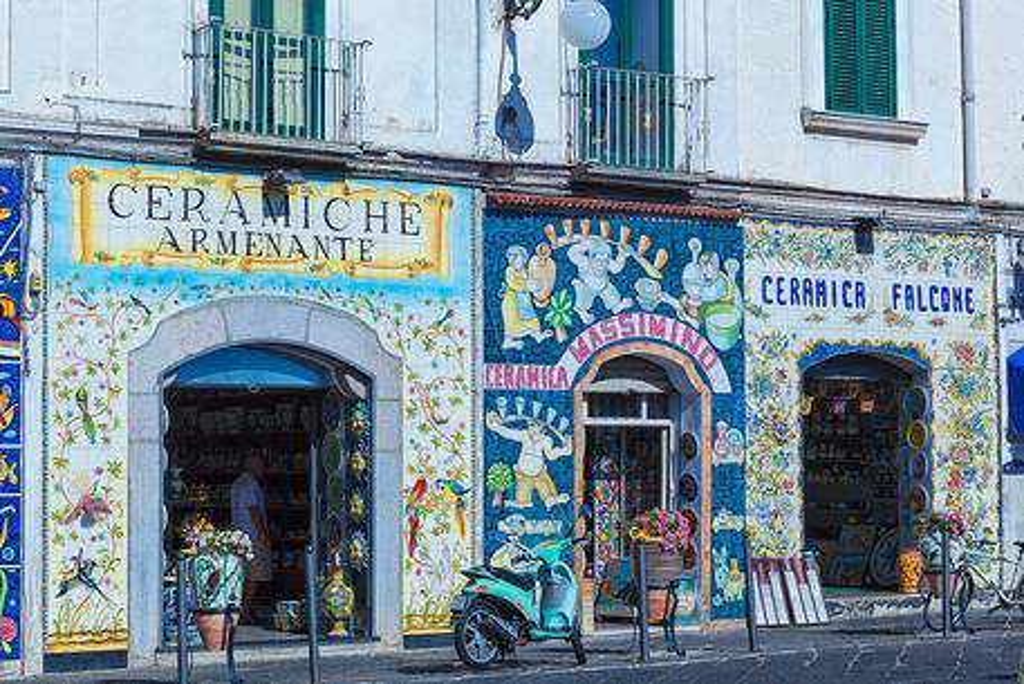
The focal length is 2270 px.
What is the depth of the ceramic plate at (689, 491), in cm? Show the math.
Edge pixels: (687, 473), (687, 505)
Real size ≈ 31.9 cm
Size in pixels = 505 - 473 = 32 px
Depth = focal length × real size / size in pixels = 2270 × 31.9 / 32 = 2262.9 cm
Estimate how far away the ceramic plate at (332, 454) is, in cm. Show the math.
Edge pixels: (330, 429), (333, 472)
Real size ≈ 39.3 cm
Size in pixels = √((333 - 330)² + (472 - 429)²) = 43 px
Depth = focal length × real size / size in pixels = 2270 × 39.3 / 43 = 2074.7 cm
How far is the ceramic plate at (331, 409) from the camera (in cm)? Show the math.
Edge pixels: (332, 389), (333, 430)
Real size ≈ 38.3 cm
Size in pixels = √((333 - 332)² + (430 - 389)²) = 41 px
Depth = focal length × real size / size in pixels = 2270 × 38.3 / 41 = 2120.5 cm
